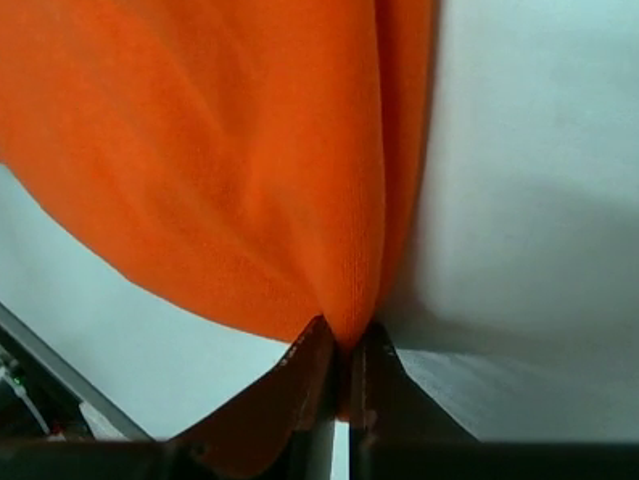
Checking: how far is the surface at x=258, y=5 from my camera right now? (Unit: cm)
11.4 cm
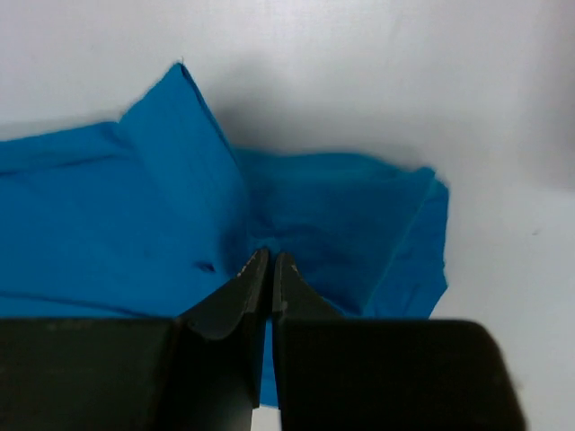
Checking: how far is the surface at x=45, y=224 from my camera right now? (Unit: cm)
26.6 cm
